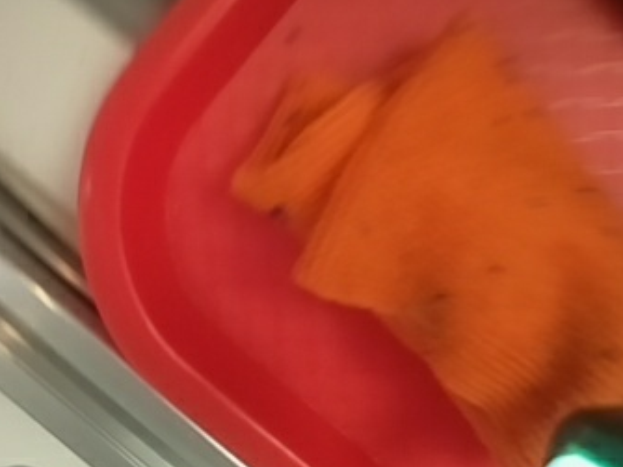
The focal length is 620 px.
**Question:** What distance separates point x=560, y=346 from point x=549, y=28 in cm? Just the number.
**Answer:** 7.9

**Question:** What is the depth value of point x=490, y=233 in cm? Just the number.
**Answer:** 11.7

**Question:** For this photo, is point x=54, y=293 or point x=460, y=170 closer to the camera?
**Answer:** point x=460, y=170

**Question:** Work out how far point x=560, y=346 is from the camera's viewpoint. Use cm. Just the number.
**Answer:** 11.8

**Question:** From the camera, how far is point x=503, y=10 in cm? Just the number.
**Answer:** 15.0

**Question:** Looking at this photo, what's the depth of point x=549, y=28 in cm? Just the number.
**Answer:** 15.0

